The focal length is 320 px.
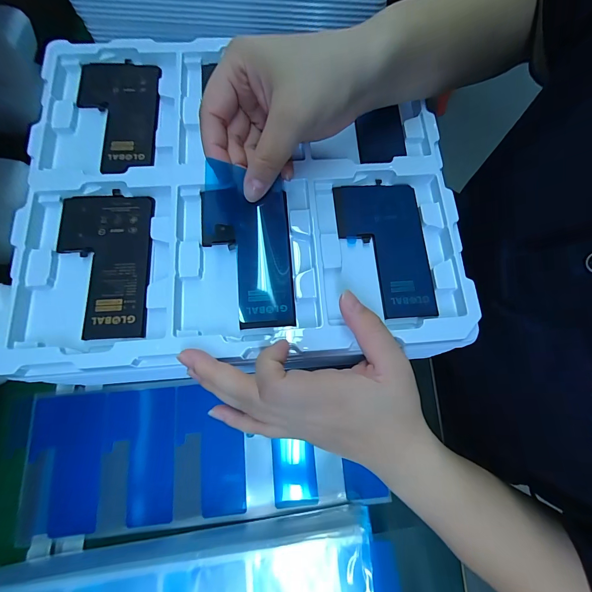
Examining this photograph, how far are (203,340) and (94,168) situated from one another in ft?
0.545

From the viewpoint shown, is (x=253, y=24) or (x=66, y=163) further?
(x=253, y=24)

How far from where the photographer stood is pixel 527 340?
7.94 inches

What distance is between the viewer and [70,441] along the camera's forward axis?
269 millimetres

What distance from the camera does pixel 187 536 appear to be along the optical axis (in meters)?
0.236

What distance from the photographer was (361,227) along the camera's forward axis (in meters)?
0.247

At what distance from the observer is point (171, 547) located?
0.741ft

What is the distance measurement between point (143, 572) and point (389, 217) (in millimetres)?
307

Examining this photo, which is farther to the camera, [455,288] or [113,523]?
[113,523]

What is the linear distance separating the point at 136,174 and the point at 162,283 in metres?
0.090

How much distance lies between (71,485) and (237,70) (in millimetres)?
332

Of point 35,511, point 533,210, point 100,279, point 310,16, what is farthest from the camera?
point 310,16

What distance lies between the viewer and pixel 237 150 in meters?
0.231

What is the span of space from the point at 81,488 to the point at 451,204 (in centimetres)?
37.3

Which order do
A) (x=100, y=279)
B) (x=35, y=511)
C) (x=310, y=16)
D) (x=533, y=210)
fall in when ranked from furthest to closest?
(x=310, y=16), (x=35, y=511), (x=100, y=279), (x=533, y=210)

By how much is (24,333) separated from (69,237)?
0.237 feet

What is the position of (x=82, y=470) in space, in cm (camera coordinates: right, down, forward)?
(-17.5, 14.5, 26.3)

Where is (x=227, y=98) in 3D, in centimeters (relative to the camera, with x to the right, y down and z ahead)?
(-4.1, -12.1, 20.5)

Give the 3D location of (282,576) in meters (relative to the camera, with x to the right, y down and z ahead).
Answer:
(-0.009, 0.190, 0.204)

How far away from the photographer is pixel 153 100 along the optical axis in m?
0.282

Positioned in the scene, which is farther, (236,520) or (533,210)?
(236,520)

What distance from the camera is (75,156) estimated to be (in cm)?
26.3

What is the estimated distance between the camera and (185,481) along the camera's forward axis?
0.260 m
